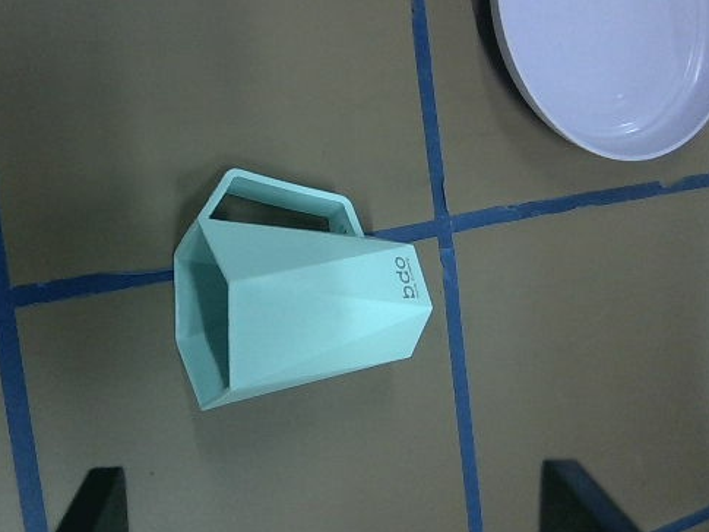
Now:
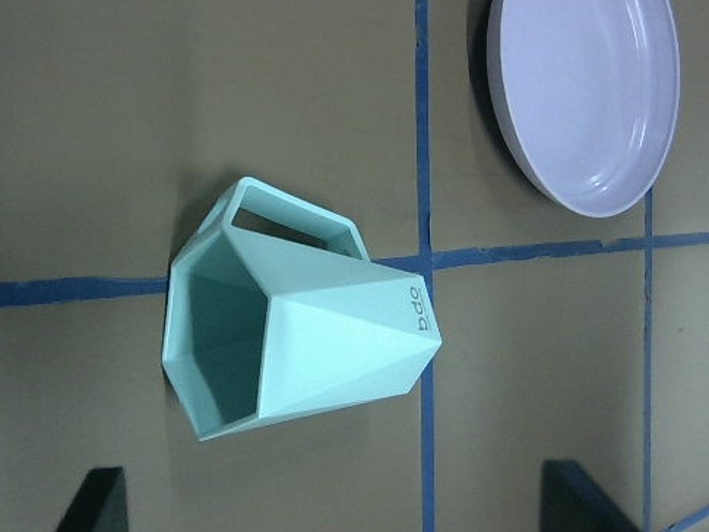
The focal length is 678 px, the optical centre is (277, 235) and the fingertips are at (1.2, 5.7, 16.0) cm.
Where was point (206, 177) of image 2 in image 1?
[203, 172]
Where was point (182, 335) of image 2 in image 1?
[189, 317]
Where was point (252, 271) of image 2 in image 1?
[217, 258]
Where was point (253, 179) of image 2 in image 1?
[239, 169]
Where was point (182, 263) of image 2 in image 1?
[181, 253]
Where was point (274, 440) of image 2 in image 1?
[294, 406]
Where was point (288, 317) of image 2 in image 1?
[250, 299]
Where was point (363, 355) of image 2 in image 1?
[339, 327]
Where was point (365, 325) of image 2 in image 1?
[337, 299]
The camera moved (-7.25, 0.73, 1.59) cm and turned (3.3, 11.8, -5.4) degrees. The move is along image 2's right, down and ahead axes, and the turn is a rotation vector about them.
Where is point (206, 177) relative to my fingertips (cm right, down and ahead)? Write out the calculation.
In image 1: (203, 172)
Lens distortion: small
Corrected for the turn = (203, 172) rotated by (-3.3, -11.8, 5.4) degrees = (62, 196)
Disparity in x = 62 - 206 = -144 px
Pixels from centre = 62 - 277 = -215 px
Depth = (focal length × move right - pixels from centre × move ahead) / disparity = (678 × (-7.25) - (-215) × 1.59) / (-144) = (-4915.5 - (-341.85)) / (-144) = -4573.65 / (-144) = 31.8 cm
Right of the camera = (x - centre x) × depth / focal length = (206 - 277) × 31.8 / 678 = -3.3 cm
Down from the camera = (y - centre y) × depth / focal length = (177 - 235) × 31.8 / 678 = -2.7 cm
From the fingertips = (right, down, depth) - fingertips = (-3.3, -2.7, 31.8) - (1.2, 5.7, 16.0) = (-4.5, -8.4, 15.8) cm
Would closing now pinch that exact spot? no
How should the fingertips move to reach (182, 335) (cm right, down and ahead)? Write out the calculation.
In image 1: (189, 317)
Lens distortion: small
Corrected for the turn = (189, 317) rotated by (-3.3, -11.8, 5.4) degrees = (30, 346)
Disparity in x = 30 - 182 = -152 px
Pixels from centre = 30 - 277 = -247 px
Depth = (focal length × move right - pixels from centre × move ahead) / disparity = (678 × (-7.25) - (-247) × 1.59) / (-152) = (-4915.5 - (-392.73)) / (-152) = -4522.77 / (-152) = 29.8 cm
Right of the camera = (x - centre x) × depth / focal length = (182 - 277) × 29.8 / 678 = -4.2 cm
Down from the camera = (y - centre y) × depth / focal length = (335 - 235) × 29.8 / 678 = 4.4 cm
From the fingertips = (right, down, depth) - fingertips = (-4.2, 4.4, 29.8) - (1.2, 5.7, 16.0) = (-5.4, -1.3, 13.8) cm
Would closing now pinch that exact spot? no
